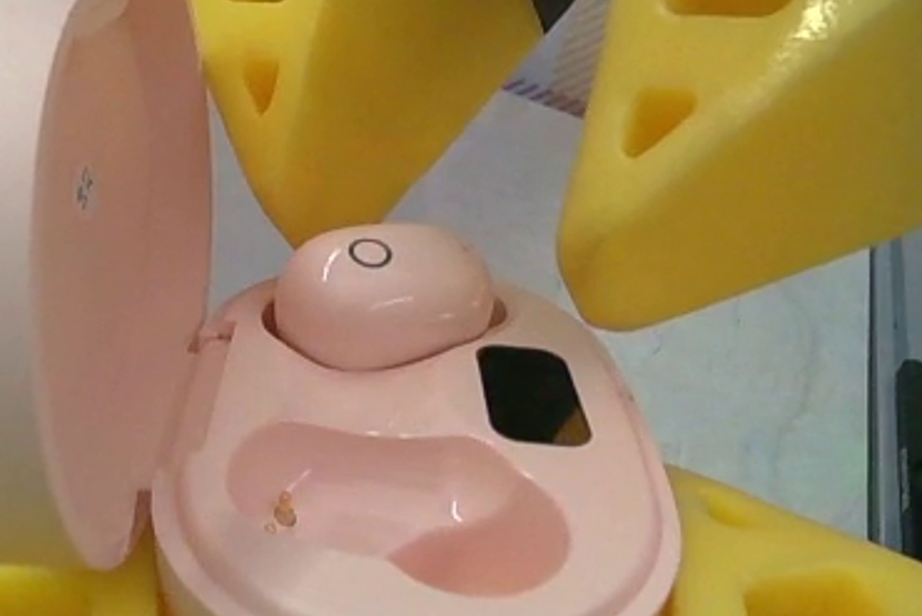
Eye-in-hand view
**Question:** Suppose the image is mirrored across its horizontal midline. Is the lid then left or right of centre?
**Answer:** Left

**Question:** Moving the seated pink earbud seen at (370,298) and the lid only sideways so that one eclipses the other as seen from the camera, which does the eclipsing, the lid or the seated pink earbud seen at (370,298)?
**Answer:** The lid

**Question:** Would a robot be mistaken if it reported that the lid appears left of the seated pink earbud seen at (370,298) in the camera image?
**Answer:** No

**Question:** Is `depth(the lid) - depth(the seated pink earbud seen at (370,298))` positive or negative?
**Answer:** Negative

